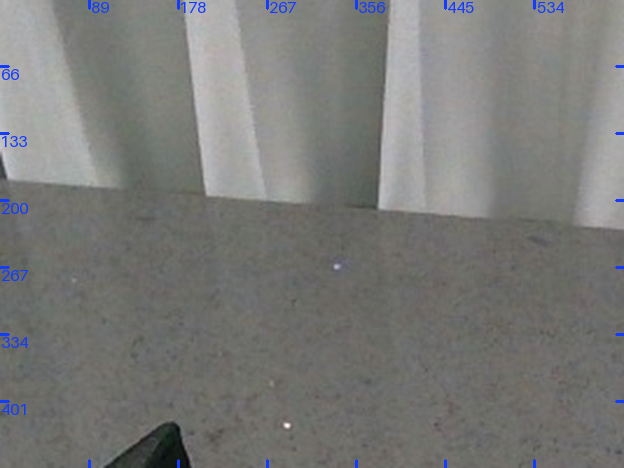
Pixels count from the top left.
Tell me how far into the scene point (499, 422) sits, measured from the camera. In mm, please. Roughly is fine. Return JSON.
{"estimate_mm": 493}
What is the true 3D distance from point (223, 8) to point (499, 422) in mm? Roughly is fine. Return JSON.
{"estimate_mm": 325}
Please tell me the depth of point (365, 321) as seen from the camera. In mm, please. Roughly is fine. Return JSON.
{"estimate_mm": 586}
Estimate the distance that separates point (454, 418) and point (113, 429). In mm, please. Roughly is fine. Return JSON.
{"estimate_mm": 181}
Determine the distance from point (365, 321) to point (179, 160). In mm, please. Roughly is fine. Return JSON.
{"estimate_mm": 252}
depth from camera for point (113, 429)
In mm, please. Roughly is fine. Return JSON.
{"estimate_mm": 516}
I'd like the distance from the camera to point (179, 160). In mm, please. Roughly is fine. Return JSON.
{"estimate_mm": 767}
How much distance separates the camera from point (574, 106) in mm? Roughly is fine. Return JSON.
{"estimate_mm": 642}
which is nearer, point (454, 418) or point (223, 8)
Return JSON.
{"estimate": "point (454, 418)"}
